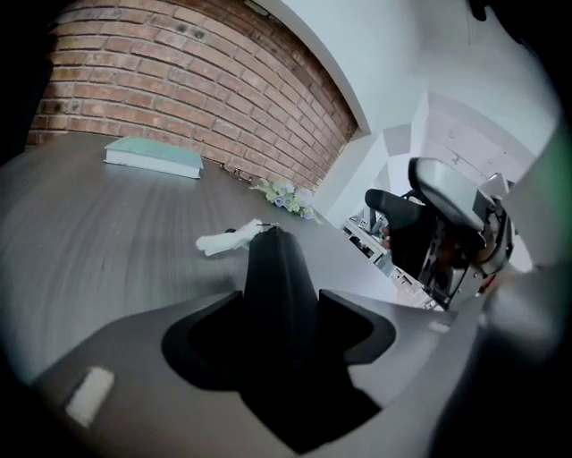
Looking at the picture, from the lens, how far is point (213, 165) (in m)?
0.460

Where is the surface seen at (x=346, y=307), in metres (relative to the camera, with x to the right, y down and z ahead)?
(0.042, 0.054, 0.077)

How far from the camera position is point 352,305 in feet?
0.252

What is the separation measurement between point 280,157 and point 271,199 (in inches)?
14.66

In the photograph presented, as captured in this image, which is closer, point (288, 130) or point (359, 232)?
point (288, 130)

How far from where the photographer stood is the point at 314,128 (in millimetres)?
672

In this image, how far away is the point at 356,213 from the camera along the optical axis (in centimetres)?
139.6

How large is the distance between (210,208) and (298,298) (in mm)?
234

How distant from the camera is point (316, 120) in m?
0.642

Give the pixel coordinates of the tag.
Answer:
[227, 239]

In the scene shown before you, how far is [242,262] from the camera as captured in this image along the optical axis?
7.38 inches

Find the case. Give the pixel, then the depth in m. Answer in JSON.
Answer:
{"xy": [277, 267], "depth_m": 0.106}

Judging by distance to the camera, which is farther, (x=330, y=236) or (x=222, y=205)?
(x=330, y=236)

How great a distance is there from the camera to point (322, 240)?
43.4 cm

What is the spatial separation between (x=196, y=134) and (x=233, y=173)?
0.738 ft

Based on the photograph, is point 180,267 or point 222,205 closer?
point 180,267

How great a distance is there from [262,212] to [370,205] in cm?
26.8

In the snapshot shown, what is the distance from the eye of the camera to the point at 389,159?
1095mm

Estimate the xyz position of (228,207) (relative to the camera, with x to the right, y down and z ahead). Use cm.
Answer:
(-12.2, -4.2, 28.8)
